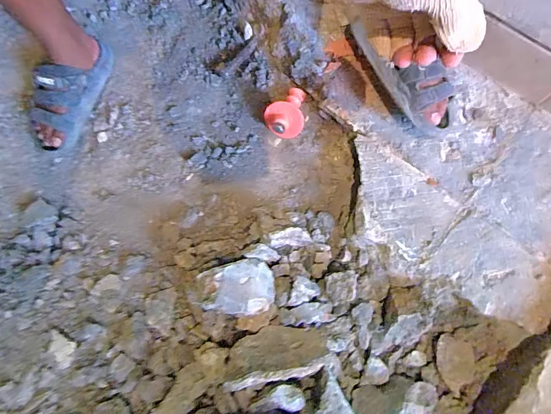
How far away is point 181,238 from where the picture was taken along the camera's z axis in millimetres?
665

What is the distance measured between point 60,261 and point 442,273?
683 mm

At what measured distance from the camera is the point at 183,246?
2.146 ft

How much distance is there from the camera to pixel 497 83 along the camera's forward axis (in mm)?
653

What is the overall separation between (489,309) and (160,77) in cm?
76.7

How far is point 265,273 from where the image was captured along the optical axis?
597mm

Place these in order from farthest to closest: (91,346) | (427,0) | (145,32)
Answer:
1. (145,32)
2. (91,346)
3. (427,0)

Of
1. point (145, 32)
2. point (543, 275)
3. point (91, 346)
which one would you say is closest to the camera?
point (543, 275)

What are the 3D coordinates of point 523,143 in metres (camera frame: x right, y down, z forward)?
(0.447, -0.114, 0.637)

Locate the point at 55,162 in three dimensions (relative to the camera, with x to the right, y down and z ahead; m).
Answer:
(-0.453, -0.092, 0.728)

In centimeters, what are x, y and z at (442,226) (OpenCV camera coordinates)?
(28.3, 3.3, 60.1)

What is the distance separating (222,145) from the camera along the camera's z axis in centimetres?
72.3

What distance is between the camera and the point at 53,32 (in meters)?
0.611

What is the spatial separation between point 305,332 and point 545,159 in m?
0.515

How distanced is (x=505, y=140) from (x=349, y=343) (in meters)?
0.450

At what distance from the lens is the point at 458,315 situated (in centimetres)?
60.6

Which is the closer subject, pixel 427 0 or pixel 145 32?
pixel 427 0

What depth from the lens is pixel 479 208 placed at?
60.3 cm

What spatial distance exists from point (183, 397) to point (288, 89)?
1.965ft

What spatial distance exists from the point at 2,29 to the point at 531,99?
1.127 meters

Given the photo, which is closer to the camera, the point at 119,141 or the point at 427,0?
the point at 427,0

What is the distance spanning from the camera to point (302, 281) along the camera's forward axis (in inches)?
22.75

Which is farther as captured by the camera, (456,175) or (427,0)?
(456,175)
